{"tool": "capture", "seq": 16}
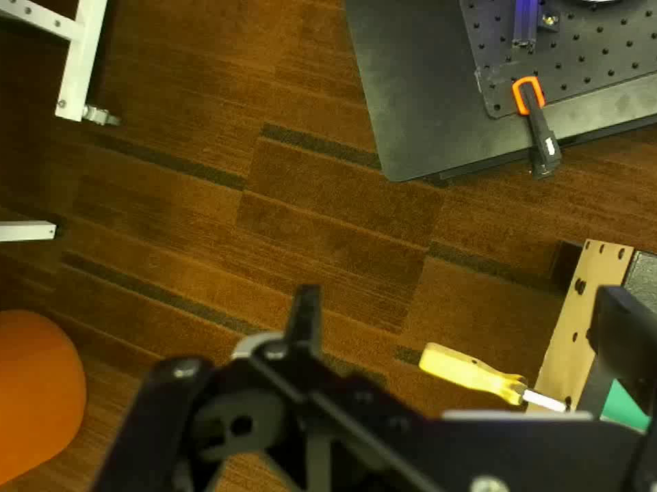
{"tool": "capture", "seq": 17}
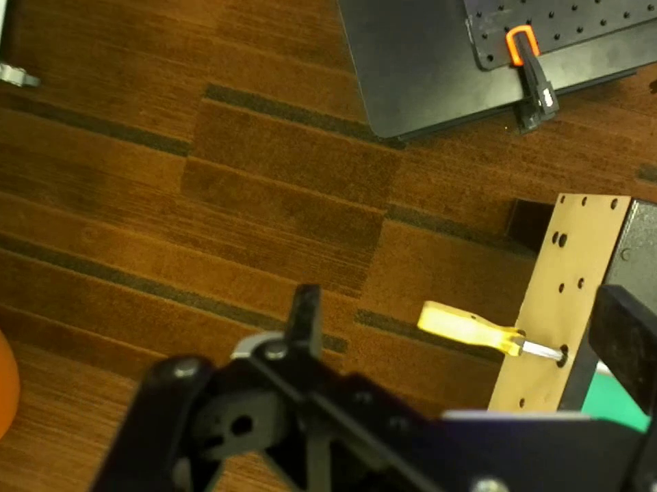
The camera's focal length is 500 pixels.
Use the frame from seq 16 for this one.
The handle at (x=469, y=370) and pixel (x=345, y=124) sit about 115 cm from each other.
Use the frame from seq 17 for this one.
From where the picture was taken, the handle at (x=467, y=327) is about 58 cm away.
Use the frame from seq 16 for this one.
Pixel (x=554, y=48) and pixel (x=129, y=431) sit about 65 cm from each other.
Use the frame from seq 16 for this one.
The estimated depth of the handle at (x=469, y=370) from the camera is 59 cm.
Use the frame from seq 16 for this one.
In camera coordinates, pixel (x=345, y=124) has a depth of 160 cm.
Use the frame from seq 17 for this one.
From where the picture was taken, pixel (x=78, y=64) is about 169 cm away.
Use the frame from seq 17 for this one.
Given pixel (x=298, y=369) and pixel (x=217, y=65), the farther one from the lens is pixel (x=217, y=65).
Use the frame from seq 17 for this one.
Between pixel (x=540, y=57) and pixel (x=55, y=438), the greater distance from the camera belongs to pixel (x=55, y=438).
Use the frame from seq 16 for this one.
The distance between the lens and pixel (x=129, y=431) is 9 cm.
